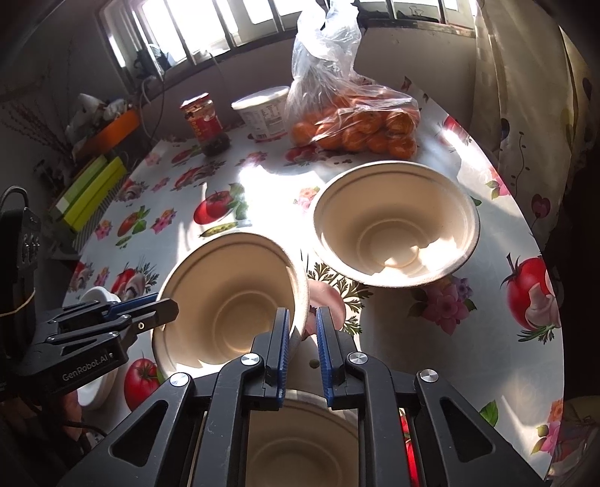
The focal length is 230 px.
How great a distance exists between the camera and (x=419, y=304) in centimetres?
15.8

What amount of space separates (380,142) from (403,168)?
0.116 metres

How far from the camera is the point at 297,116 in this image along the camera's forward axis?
31.8 cm

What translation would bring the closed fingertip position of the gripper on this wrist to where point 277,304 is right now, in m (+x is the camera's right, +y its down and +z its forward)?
(-0.019, 0.004, 0.055)

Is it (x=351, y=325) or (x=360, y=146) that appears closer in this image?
(x=351, y=325)

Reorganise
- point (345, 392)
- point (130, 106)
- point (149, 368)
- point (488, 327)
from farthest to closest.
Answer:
point (130, 106), point (149, 368), point (488, 327), point (345, 392)

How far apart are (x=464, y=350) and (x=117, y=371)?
345 mm

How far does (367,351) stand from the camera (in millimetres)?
149

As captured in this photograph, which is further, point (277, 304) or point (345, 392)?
point (277, 304)

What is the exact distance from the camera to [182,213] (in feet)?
1.071

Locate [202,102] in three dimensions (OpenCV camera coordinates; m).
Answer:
(-0.190, -0.300, 0.351)

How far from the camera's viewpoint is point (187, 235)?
0.287m

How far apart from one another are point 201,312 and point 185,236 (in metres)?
0.146

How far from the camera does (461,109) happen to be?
1.331 feet

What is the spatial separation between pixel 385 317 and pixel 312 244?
0.078m

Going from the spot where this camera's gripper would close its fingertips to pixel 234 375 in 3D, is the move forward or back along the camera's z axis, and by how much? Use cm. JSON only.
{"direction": "back", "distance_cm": 6.1}

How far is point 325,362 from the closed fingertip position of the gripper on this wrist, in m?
0.052

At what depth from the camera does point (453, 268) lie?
0.368 ft

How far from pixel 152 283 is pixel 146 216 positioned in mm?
195

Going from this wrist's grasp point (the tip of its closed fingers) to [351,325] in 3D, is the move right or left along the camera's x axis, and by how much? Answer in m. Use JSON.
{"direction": "right", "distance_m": 0.038}

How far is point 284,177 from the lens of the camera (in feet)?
1.005

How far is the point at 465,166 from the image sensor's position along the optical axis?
22.2 cm

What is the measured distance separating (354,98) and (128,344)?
1.264ft

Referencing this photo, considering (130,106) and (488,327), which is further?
(130,106)

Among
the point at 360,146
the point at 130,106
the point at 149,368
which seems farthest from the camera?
the point at 130,106

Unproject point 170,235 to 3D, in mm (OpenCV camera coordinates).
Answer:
(-188, -28, 299)

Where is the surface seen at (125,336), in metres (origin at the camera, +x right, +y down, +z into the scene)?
(-0.104, 0.050, 0.103)
